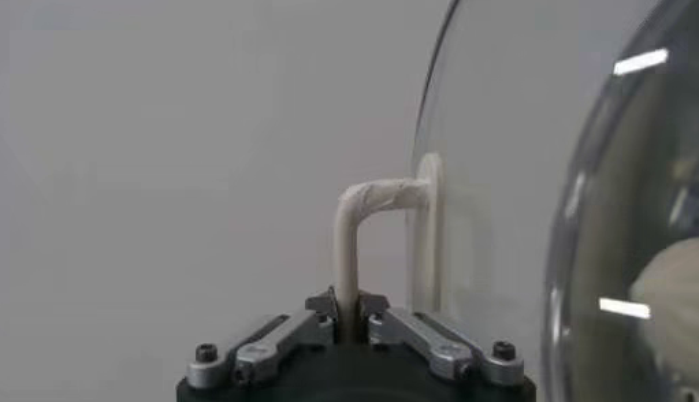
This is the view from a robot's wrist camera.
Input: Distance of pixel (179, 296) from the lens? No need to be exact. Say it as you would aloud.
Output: Fifty-one centimetres.
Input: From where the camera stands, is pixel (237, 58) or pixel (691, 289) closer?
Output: Pixel (691, 289).
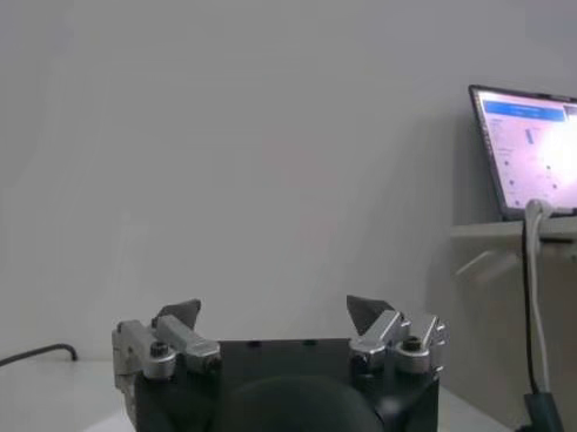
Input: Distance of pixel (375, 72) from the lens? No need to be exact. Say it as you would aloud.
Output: Sixty-eight centimetres.
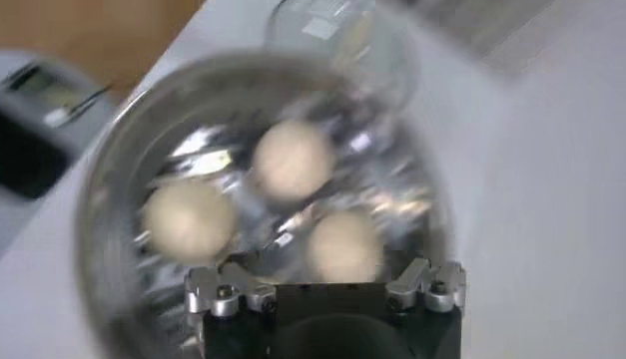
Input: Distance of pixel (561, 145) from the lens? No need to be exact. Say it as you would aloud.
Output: Seventy-one centimetres.
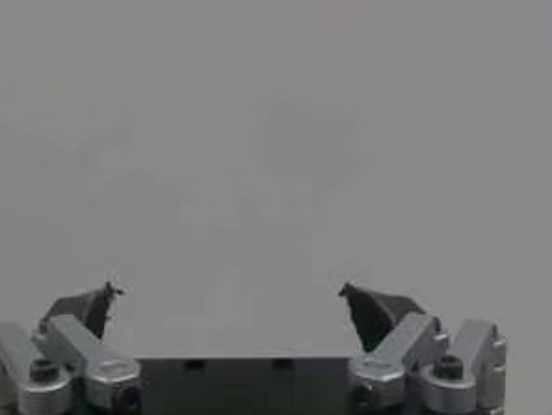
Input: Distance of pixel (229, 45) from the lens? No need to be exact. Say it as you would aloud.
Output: Fifty-three centimetres.
